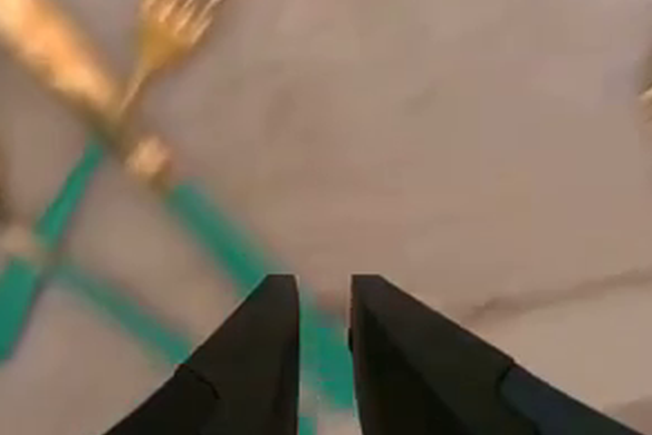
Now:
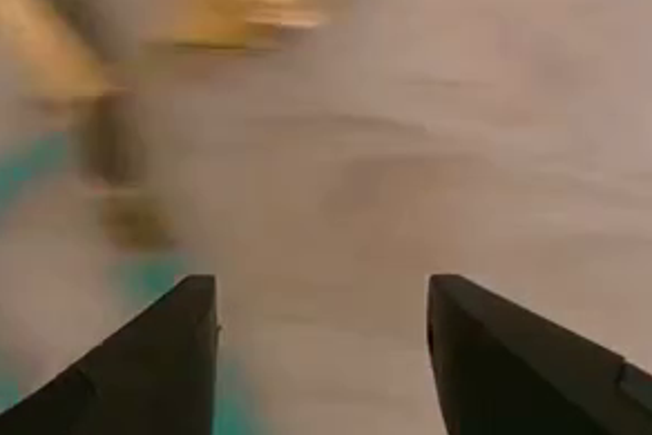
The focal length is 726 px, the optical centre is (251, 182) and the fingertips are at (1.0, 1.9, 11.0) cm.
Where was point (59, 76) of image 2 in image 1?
[90, 110]
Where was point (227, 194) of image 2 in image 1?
[213, 141]
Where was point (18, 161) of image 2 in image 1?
[84, 165]
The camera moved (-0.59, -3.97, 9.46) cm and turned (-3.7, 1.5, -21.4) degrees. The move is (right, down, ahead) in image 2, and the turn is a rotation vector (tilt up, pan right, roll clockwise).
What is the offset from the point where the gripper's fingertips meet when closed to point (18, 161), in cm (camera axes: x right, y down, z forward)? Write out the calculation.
In image 1: (84, 165)
Lens distortion: small
Without the rotation = (84, 165) rotated by (3.7, -1.5, 21.4) degrees = (90, 55)
Shift in y = 55 - 161 = -106 px
Pixels from centre = 55 - 182 = -127 px
Depth = (focal length · move down - pixels from centre · move ahead) / shift = (726 · (-3.97) - (-127) · 9.46) / (-106) = (-2882.22 - (-1201.42)) / (-106) = -1680.8 / (-106) = 15.9 cm
Right of the camera = (x - centre x) · depth / focal length = (18 - 251) · 15.9 / 726 = -5.1 cm
Down from the camera = (y - centre y) · depth / focal length = (161 - 182) · 15.9 / 726 = -0.5 cm
Offset = (right, down, depth) - fingertips = (-5.1, -0.5, 15.9) - (1.0, 1.9, 11.0) = (-6.1, -2.4, 4.9) cm
Is that point where the fingertips would close? no
